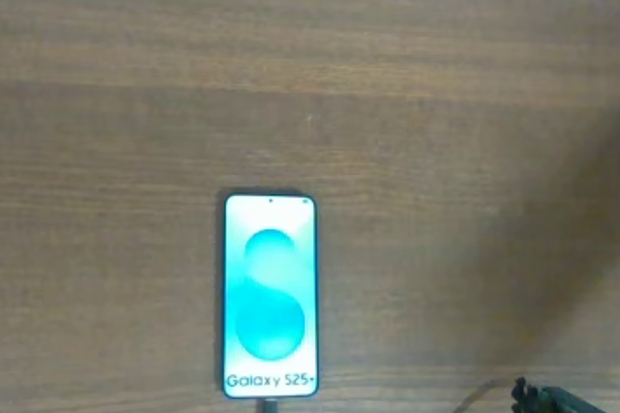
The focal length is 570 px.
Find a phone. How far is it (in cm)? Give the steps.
Position in the image: (272, 291)
Edges: (271, 195), (271, 396)
Size in the image = 396 - 195 = 201 px
Actual size ≈ 15.7 cm
Distance = focal length × actual size / size in the image = 570 × 15.7 / 201 = 44.5 cm
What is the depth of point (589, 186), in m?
0.534
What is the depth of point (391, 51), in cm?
51.7
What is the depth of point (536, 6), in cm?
55.7
